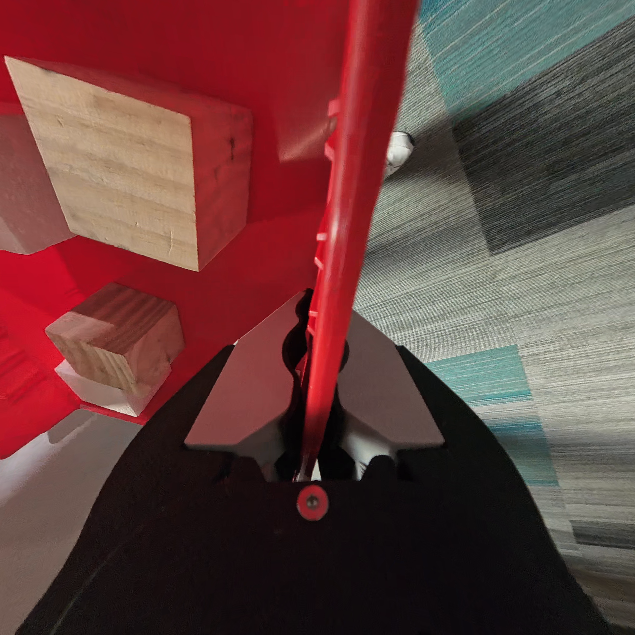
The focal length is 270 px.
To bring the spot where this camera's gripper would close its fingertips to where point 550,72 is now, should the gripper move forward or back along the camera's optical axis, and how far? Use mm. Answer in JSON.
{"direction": "forward", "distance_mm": 518}

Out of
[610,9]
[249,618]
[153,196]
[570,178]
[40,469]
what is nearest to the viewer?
[249,618]

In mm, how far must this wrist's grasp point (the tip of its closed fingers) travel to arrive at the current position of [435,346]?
1274

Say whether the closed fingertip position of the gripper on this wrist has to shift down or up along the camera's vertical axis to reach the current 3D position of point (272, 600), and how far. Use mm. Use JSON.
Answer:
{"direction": "down", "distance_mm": 55}

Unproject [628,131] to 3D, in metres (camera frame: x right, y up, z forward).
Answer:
(0.814, 0.487, 0.698)

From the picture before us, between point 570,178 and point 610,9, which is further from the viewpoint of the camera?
point 570,178

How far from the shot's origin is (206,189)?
0.092 m

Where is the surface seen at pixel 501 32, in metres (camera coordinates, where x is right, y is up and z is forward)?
(0.452, 0.698, 0.653)

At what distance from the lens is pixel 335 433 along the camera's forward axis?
78 mm

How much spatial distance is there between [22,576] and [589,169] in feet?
4.646

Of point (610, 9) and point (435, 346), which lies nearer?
point (610, 9)

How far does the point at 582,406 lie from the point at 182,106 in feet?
6.018

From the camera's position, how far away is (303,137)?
111mm

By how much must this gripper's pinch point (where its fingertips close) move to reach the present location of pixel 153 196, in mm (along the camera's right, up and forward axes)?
(-52, 27, -65)

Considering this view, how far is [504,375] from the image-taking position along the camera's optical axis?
128.2 cm

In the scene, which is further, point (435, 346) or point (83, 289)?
point (435, 346)

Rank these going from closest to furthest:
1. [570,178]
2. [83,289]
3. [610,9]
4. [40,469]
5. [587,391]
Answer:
[83,289], [40,469], [610,9], [570,178], [587,391]

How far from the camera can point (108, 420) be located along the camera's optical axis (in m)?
0.472

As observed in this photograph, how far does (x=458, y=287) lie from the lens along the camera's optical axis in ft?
3.529

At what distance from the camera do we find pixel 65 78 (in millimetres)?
73

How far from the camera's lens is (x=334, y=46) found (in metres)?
0.090

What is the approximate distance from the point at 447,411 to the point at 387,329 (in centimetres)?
126.1

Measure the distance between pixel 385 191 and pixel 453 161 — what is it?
0.216 meters

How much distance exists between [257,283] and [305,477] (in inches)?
4.45

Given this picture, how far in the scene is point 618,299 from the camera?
3.118ft

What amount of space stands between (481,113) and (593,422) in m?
1.521

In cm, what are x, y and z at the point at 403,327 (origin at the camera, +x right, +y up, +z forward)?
(41.1, -4.9, 126.5)
